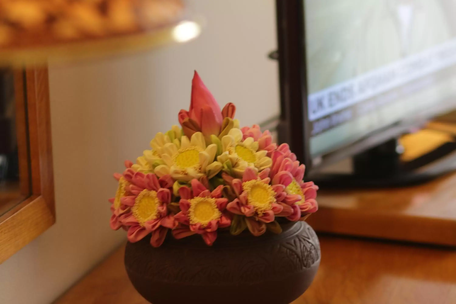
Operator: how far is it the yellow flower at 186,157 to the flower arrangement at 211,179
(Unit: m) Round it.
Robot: The yellow flower at 186,157 and the flower arrangement at 211,179 sit about 0.03 meters from each other.
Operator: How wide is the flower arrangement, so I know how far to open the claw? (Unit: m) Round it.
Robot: In reality, the flower arrangement is 0.19 meters wide.
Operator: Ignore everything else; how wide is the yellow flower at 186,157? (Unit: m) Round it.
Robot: The true width of the yellow flower at 186,157 is 0.07 meters.
